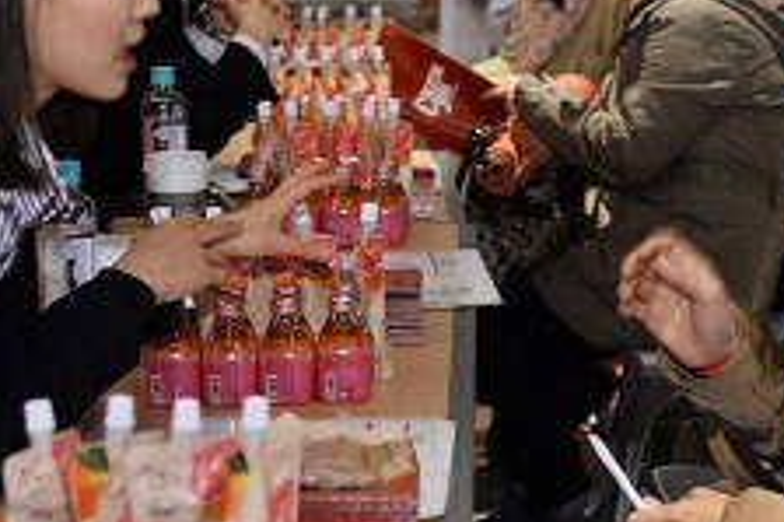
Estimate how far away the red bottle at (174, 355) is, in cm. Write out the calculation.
Edges: (172, 307), (174, 402)
Actual size ≈ 10.5 cm
Size in the image = √((174 - 172)² + (402 - 307)²) = 95 px
Focal length ≈ 1710 px
Distance = focal length · actual size / size in the image = 1710 · 10.5 / 95 = 189.0 cm
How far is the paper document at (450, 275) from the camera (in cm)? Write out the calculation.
Edges: (386, 283), (491, 277)
Actual size ≈ 15.1 cm
Size in the image = √((491 - 386)² + (283 - 277)²) = 105 px
Distance = focal length · actual size / size in the image = 1710 · 15.1 / 105 = 245.9 cm
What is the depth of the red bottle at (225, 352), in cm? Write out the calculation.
Edges: (235, 278), (237, 408)
Actual size ≈ 14.3 cm
Size in the image = √((237 - 235)² + (408 - 278)²) = 130 px
Distance = focal length · actual size / size in the image = 1710 · 14.3 / 130 = 188.1 cm
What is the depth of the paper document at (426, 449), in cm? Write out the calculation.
Edges: (328, 424), (455, 424)
Actual size ≈ 12.8 cm
Size in the image = 455 - 328 = 127 px
Distance = focal length · actual size / size in the image = 1710 · 12.8 / 127 = 172.3 cm
